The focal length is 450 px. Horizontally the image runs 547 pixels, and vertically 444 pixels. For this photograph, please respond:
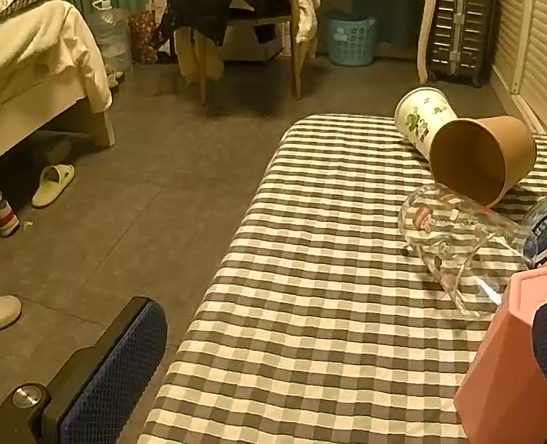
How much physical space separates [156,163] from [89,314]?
73.4cm

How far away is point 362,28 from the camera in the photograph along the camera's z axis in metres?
2.34

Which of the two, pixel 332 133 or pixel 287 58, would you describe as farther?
pixel 287 58

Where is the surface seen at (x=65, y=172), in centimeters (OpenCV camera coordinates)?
(-75.9, -15.8, 148.4)

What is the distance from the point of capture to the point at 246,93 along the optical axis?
215.4 centimetres

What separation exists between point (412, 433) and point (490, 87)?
2.39 meters

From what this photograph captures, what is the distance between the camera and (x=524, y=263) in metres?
0.32

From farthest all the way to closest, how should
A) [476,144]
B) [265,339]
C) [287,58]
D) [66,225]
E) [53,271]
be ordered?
[287,58], [66,225], [53,271], [476,144], [265,339]

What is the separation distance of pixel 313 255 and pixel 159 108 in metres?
1.89

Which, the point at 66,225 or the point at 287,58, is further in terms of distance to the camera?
the point at 287,58

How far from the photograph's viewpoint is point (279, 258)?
1.162 feet

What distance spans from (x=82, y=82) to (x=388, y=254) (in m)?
1.45

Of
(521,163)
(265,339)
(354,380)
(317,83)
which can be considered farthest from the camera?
(317,83)

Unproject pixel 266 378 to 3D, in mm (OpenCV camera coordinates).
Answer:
(-7, 96, 262)

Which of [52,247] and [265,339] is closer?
[265,339]

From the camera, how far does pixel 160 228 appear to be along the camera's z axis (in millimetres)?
1273

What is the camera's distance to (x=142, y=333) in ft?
0.33

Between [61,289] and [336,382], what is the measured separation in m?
1.00

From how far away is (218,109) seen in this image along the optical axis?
198.6 cm

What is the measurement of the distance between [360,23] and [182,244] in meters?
1.78

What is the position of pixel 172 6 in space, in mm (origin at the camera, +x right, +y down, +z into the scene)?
(-479, -929, 1780)

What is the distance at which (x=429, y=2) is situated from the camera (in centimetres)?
197.5

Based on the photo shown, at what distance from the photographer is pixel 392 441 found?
0.22 metres
